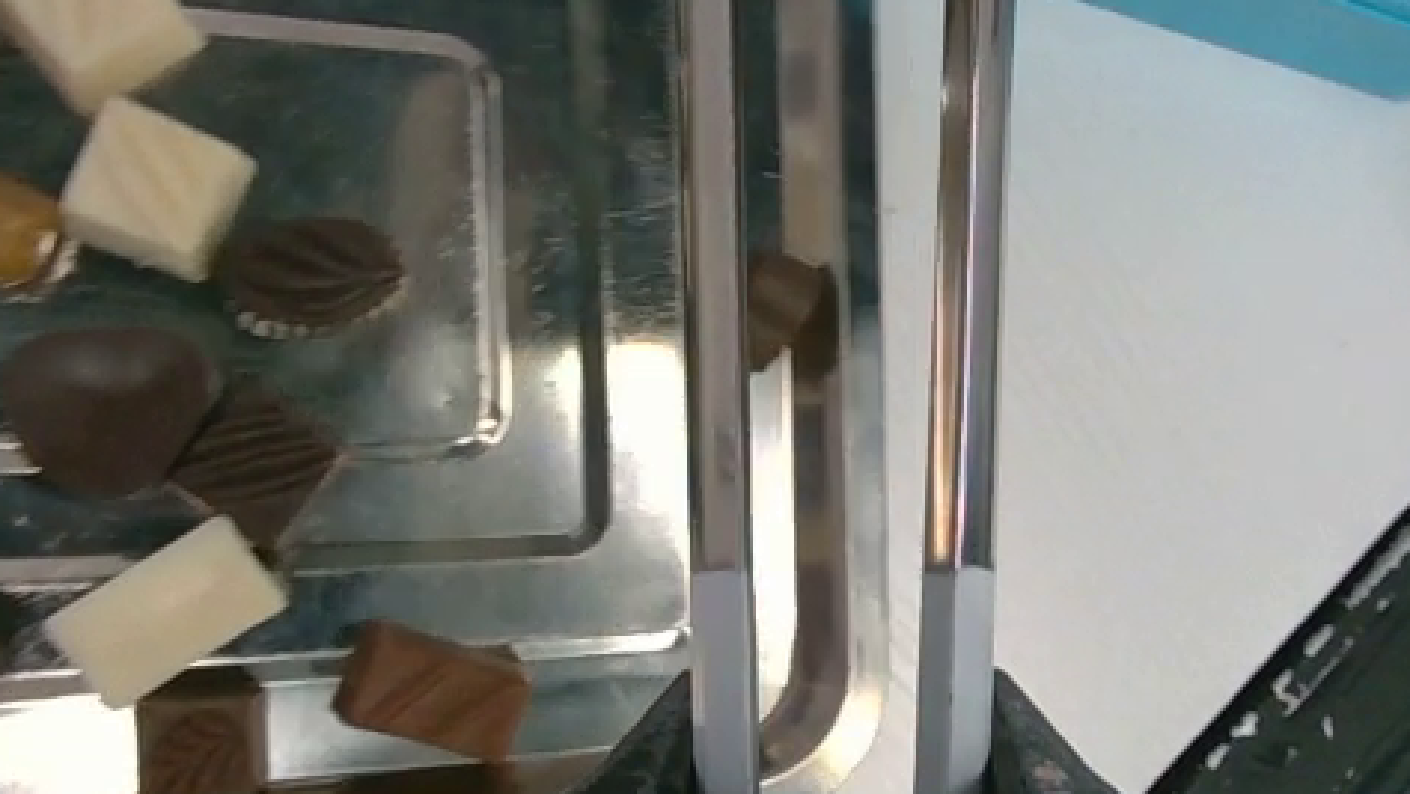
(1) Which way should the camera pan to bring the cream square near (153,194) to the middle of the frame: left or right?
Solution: left
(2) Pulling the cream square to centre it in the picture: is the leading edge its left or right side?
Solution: right
